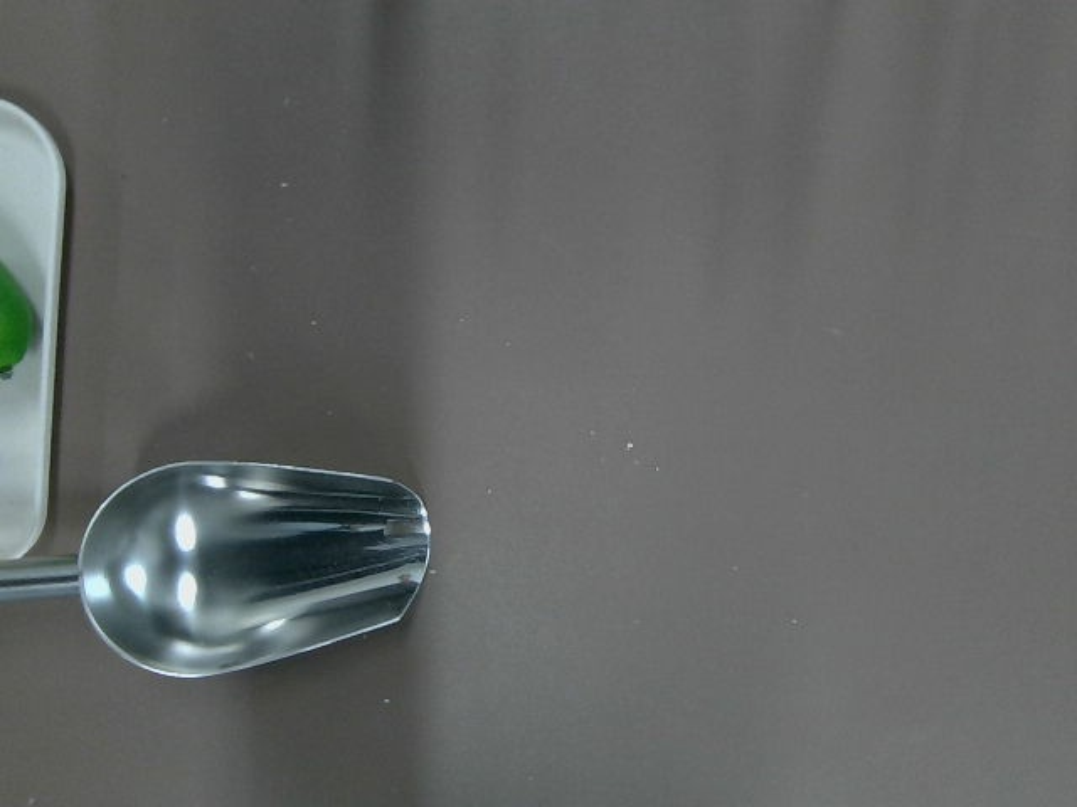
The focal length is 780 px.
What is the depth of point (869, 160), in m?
0.355
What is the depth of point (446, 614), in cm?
38.5
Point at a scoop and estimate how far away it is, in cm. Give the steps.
Position in the image: (214, 567)
Edge pixels: (214, 463), (214, 673)
Span in the image = 673 - 463 = 210 px
Real span ≈ 9.6 cm
Distance from the camera = focal length × real span / span in the image = 780 × 9.6 / 210 = 35.7 cm
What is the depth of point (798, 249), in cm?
36.0
